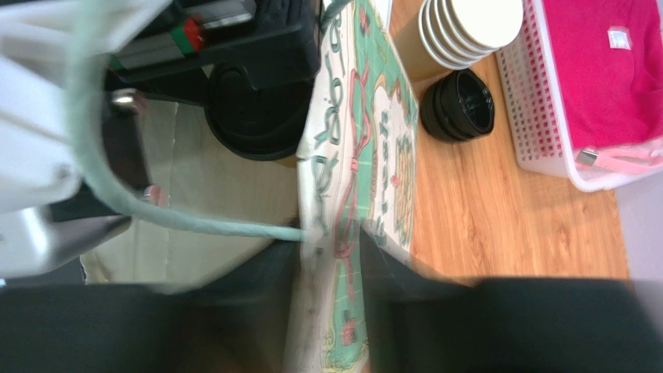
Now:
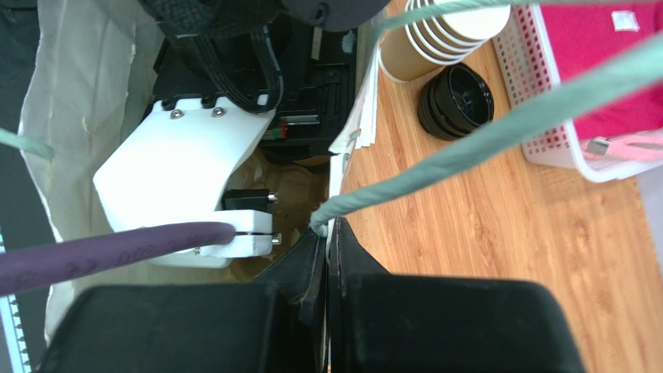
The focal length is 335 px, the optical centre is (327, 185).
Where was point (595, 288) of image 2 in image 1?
hidden
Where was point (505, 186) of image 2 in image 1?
[497, 190]
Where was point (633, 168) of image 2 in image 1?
[618, 179]
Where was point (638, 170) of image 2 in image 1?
[623, 182]
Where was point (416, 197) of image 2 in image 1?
[414, 197]
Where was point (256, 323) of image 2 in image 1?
on the gripper
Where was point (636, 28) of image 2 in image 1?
[629, 46]
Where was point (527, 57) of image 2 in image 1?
[527, 67]
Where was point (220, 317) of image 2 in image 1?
on the gripper
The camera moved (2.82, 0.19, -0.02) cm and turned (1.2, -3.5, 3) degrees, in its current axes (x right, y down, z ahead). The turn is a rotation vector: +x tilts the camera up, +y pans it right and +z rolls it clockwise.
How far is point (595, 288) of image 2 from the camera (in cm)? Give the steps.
In image 1: hidden, so can't triangulate
Depth by eye: about 51.9 cm
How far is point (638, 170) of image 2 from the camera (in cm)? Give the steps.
In image 1: (623, 182)
Lens distortion: small
Without the rotation = (623, 182) rotated by (-1.2, 3.5, -3) degrees = (661, 172)
Shift in x = 661 - 638 = 23 px
Pixels from centre = 661 - 327 = 334 px
Depth = (focal length * move right - pixels from centre * move ahead) / shift = (335 * 2.82 - 334 * (-0.02)) / 23 = (944.7 - (-6.68)) / 23 = 951.38 / 23 = 41.4 cm
